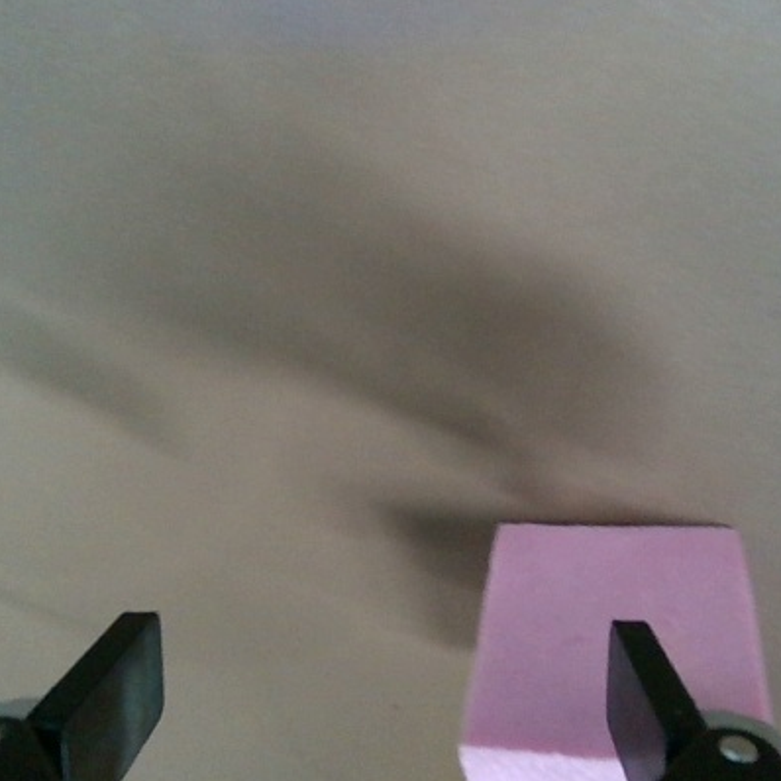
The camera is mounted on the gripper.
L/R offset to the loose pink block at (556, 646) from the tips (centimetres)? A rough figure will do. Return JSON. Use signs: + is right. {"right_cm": 4}
